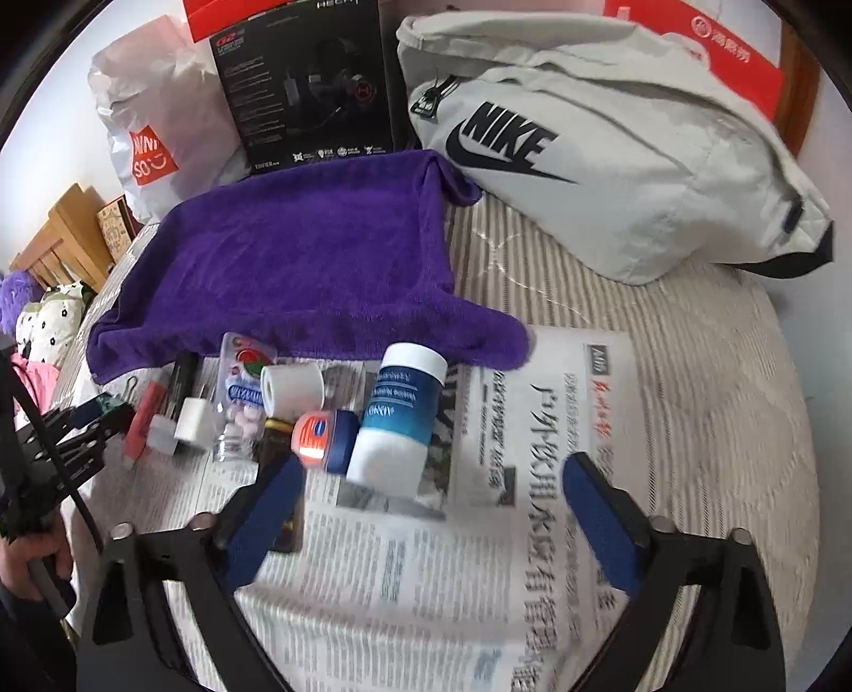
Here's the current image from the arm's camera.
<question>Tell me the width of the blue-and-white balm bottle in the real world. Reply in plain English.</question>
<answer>My estimate is 0.034 m.</answer>
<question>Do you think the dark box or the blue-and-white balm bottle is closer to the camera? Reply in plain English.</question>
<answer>That's the blue-and-white balm bottle.</answer>
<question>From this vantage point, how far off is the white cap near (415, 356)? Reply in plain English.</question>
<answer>It's 0.166 m away.</answer>
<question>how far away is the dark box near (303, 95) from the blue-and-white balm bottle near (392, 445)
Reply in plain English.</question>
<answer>Estimated: 0.386 m.</answer>
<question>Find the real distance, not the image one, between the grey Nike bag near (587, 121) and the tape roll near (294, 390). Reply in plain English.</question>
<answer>The distance is about 0.257 m.</answer>
